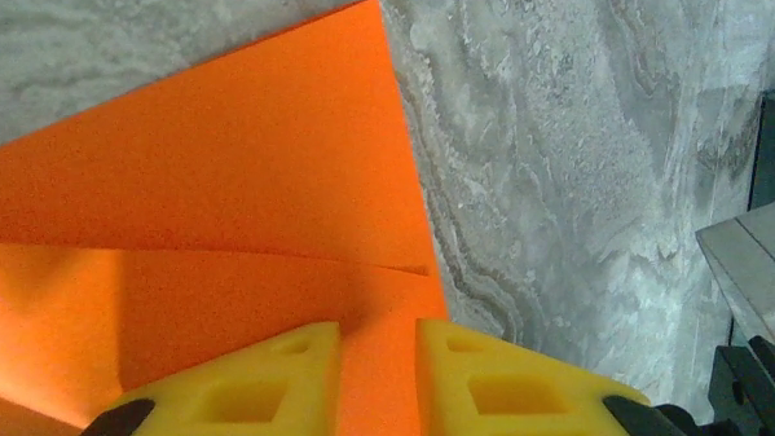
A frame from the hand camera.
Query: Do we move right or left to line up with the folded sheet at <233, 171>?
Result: My answer: left.
